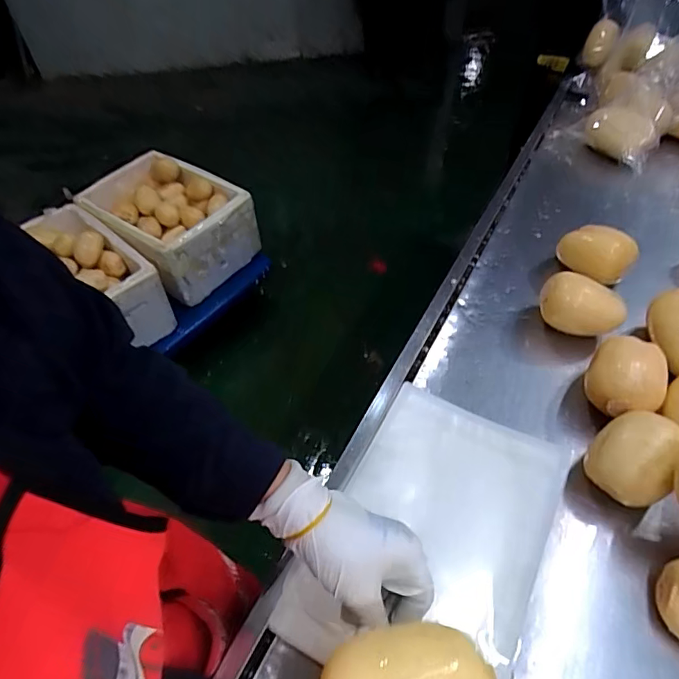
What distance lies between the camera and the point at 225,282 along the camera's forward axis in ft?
5.505

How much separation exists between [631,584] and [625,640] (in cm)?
5.2

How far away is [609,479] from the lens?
0.500 m

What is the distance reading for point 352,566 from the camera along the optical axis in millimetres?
346

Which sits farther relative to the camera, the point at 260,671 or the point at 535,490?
the point at 535,490

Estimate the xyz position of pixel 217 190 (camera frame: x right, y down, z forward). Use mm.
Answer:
(-409, -497, 1638)

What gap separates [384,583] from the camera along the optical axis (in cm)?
36.8

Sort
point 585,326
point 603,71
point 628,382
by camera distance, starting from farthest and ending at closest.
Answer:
point 603,71 → point 585,326 → point 628,382

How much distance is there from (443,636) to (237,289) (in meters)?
1.499

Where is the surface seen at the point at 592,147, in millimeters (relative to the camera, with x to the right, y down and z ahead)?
(496, -378, 963)

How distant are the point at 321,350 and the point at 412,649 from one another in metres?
1.408

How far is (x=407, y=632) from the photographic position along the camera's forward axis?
31.4 centimetres

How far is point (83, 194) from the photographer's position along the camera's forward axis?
1595 millimetres

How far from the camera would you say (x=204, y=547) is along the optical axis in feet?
1.775

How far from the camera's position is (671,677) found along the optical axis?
0.426m

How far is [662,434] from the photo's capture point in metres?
0.495

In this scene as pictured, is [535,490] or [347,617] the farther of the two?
[535,490]

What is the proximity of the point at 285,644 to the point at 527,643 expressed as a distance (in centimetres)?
21.9

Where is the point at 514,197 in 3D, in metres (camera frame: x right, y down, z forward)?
(0.323, -0.262, 0.905)

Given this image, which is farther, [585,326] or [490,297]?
[490,297]

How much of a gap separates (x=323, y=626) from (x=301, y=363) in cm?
125.5

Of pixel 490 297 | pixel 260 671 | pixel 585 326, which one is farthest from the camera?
pixel 490 297

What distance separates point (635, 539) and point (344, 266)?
5.650 ft
